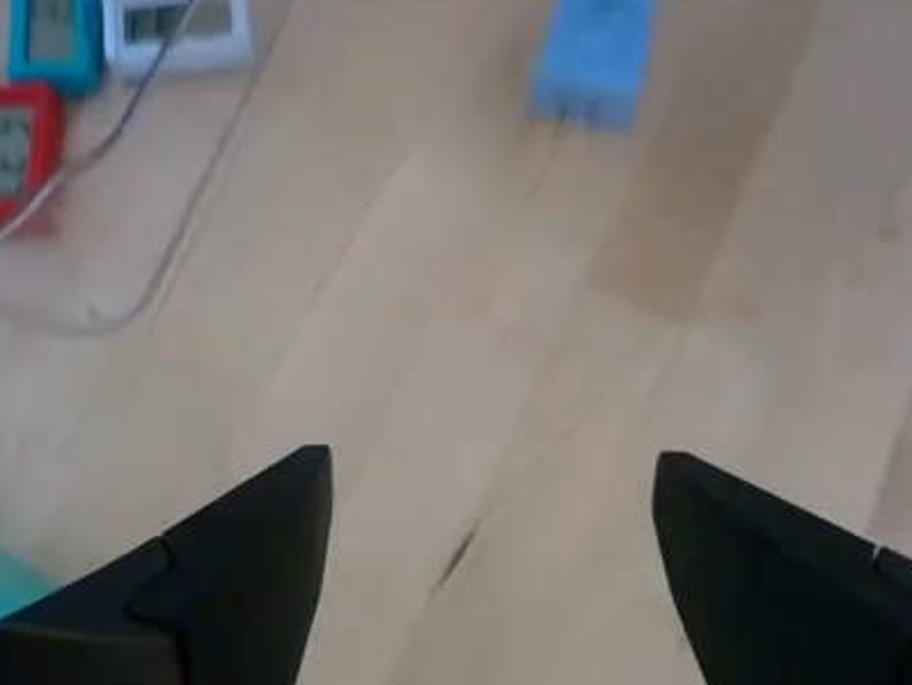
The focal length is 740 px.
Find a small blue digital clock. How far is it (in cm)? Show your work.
Position in the image: (56, 53)
Edge pixels: (12, 26), (99, 26)
Size in pixels = 99 - 12 = 87 px
Real size ≈ 3.7 cm
Depth = focal length * real size / size in pixels = 740 * 3.7 / 87 = 31.5 cm
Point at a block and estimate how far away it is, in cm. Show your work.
Position in the image: (601, 26)
Edge pixels: (545, 43), (646, 65)
Size in pixels = sqrt((646 - 545)^2 + (65 - 43)^2) = 103 px
Real size ≈ 4.4 cm
Depth = focal length * real size / size in pixels = 740 * 4.4 / 103 = 31.6 cm
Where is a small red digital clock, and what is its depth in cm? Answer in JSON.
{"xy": [14, 145], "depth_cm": 31.1}
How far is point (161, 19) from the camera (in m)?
0.33
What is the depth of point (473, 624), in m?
0.28
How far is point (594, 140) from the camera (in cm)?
33.6
